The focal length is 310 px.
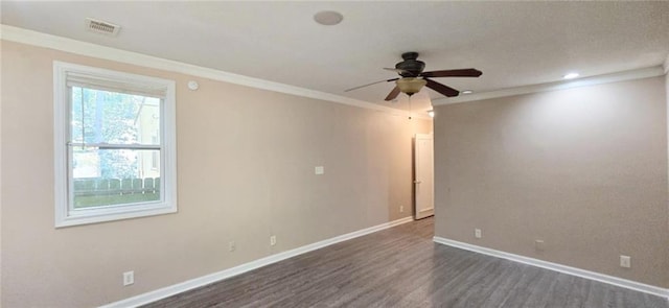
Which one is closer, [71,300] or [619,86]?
[71,300]

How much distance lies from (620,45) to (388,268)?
3.24m

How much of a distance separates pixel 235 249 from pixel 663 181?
475 centimetres

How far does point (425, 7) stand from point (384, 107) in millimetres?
3881

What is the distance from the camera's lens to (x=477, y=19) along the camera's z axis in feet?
7.23

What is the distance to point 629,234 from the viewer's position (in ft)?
11.4

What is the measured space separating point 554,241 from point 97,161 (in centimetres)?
521

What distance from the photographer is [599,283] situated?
11.7 ft

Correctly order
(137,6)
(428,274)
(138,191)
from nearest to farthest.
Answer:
(137,6) < (138,191) < (428,274)

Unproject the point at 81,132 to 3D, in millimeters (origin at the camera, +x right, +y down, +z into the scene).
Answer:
(-2239, -194, 2770)

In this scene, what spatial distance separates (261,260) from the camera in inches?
159

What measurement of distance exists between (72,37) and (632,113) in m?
5.52

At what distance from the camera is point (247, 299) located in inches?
125

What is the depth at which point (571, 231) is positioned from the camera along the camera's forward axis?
3.87m

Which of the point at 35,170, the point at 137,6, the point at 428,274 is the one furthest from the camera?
the point at 428,274

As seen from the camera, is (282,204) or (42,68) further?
(282,204)

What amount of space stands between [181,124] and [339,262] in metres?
2.60

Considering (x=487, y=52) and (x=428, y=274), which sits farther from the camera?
(x=428, y=274)

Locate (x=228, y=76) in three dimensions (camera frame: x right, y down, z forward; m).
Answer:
(-1.24, -0.91, 3.68)

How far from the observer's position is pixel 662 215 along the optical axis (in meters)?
3.31

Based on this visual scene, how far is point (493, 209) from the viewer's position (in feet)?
15.0

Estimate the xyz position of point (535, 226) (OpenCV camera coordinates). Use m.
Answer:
(2.67, 0.96, 4.16)

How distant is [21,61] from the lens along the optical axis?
2455 mm
